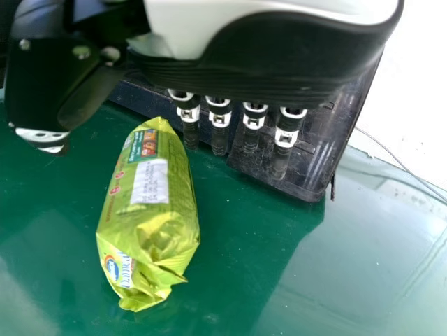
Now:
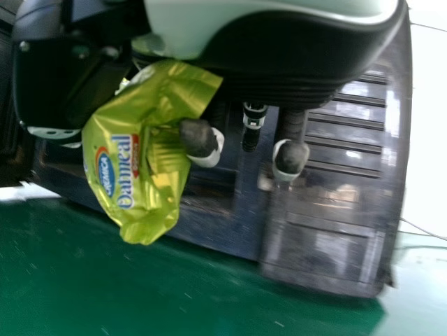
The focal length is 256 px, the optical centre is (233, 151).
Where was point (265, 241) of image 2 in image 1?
[234, 138]
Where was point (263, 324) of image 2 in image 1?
[217, 199]
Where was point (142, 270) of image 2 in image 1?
hidden
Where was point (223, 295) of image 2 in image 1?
[196, 174]
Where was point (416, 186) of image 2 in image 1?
[408, 126]
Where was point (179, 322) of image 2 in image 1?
hidden
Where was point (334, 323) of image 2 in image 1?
[271, 212]
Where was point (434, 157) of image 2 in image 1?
[432, 105]
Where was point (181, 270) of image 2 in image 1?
hidden
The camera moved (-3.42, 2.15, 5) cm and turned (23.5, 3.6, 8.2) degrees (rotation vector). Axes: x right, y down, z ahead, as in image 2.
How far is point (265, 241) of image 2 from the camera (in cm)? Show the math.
Same point in image 1: (234, 138)
Lens distortion: small
Corrected for the turn = (234, 138) rotated by (-23.5, -3.6, -8.2) degrees = (223, 248)
Disparity in x = 223 - 265 = -42 px
Pixels from centre = 223 - 233 = -10 px
Depth = (focal length * move right - pixels from centre * move ahead) / disparity = (256 * (-3.42) - (-10) * 5) / (-42) = (-875.52 - (-50)) / (-42) = -825.52 / (-42) = 19.7 cm
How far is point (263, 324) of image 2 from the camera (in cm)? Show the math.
Same point in image 1: (217, 199)
Lens distortion: too large to triangulate
Depth by eye ~ 14.0 cm
